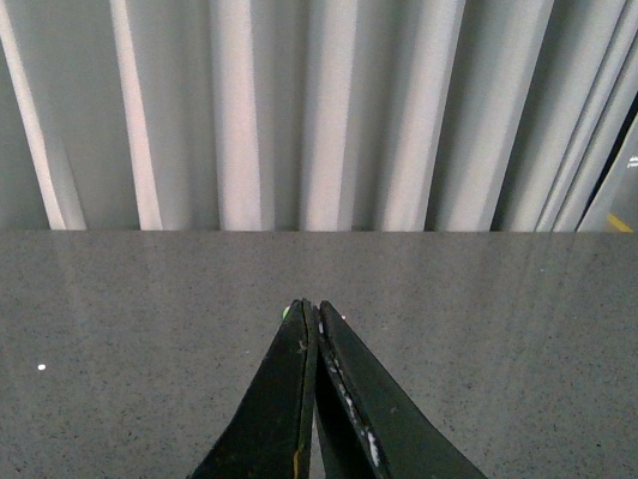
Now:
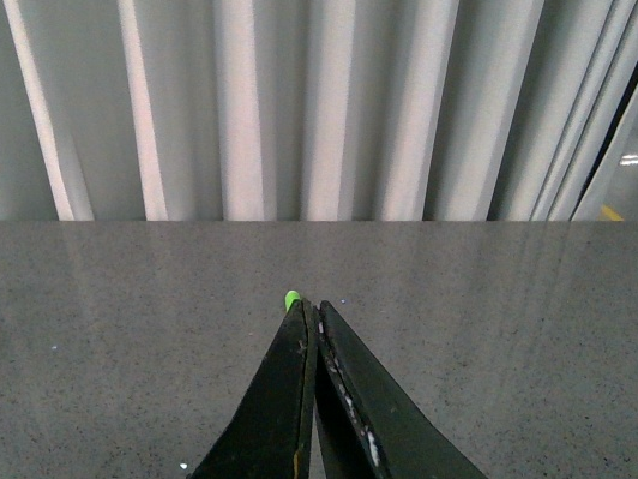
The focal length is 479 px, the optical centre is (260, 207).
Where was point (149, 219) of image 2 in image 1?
[143, 228]
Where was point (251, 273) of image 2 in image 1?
[247, 286]
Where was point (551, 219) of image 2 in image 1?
[555, 230]
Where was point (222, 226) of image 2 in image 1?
[218, 236]
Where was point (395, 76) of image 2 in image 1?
[397, 83]
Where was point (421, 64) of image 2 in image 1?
[424, 71]
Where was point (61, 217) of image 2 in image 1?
[53, 226]
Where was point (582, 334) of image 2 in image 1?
[591, 353]
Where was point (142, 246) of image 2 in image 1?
[135, 257]
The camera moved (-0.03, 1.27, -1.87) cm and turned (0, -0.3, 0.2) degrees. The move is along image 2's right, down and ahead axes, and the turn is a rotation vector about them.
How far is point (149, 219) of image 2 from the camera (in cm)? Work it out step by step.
Match in image 1: (143, 228)
Lens distortion: small
Corrected for the turn = (143, 228) rotated by (0, 0.3, -0.2) degrees = (146, 228)
Shift in y = 228 - 219 = 9 px, too small to triangulate
Depth ~ 68.3 cm
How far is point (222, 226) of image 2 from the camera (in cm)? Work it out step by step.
Match in image 1: (218, 236)
Lens distortion: small
Corrected for the turn = (218, 236) rotated by (0, 0.3, -0.2) degrees = (221, 236)
Shift in y = 236 - 226 = 10 px
Pixels from centre = 236 - 207 = 29 px
Depth = (focal length * move down - pixels from centre * move ahead) / shift = (479 * 1.27 - 29 * (-1.87)) / 10 = (608.33 - (-54.23)) / 10 = 662.56 / 10 = 66.3 cm
